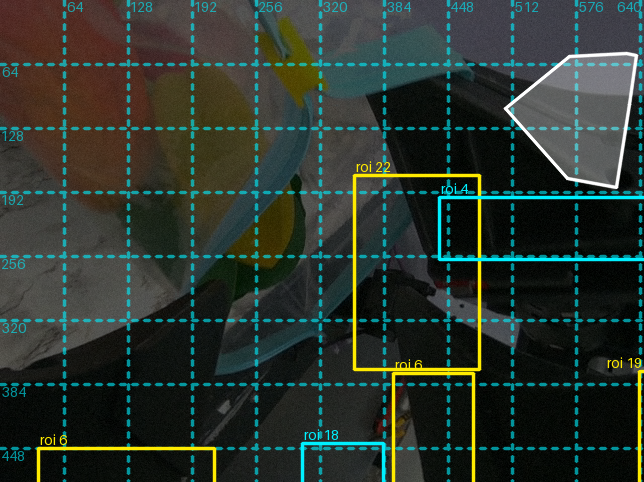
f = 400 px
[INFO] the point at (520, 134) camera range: 11 cm.
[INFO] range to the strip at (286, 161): 12 cm.
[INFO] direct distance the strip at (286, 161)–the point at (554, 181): 9 cm.
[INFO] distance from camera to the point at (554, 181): 13 cm.
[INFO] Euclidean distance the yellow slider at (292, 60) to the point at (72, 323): 29 cm.
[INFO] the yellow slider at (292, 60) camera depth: 10 cm.
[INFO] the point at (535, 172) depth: 13 cm.
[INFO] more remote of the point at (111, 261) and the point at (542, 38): The point at (542, 38).
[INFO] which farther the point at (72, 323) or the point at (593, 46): The point at (593, 46).
